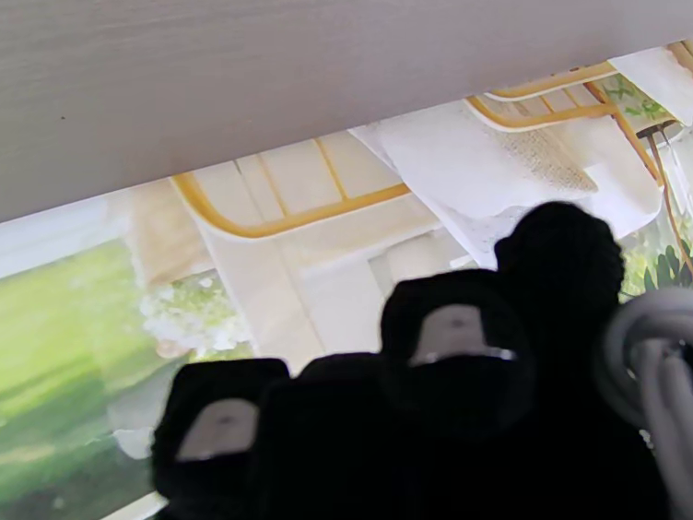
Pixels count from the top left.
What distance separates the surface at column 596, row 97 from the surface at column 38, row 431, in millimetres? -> I'd say 600 millimetres.
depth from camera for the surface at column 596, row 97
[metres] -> About 0.549 metres from the camera.
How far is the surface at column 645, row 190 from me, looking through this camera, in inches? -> 21.3 inches from the camera.
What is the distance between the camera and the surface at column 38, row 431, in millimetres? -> 350 millimetres, roughly.
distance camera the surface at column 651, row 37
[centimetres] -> It's roughly 52.4 centimetres from the lens.
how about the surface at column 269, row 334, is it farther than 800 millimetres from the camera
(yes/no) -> No.
